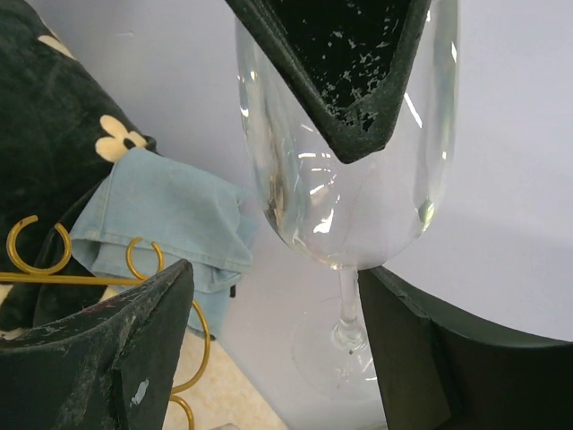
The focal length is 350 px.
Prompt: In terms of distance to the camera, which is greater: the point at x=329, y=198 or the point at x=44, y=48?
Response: the point at x=44, y=48

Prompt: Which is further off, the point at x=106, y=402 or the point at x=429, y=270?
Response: the point at x=429, y=270

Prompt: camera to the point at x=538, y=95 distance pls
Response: approximately 52 centimeters

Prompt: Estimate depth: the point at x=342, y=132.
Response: approximately 8 centimeters

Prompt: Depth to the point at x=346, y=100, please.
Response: approximately 7 centimeters

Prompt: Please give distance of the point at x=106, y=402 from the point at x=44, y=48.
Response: approximately 57 centimeters

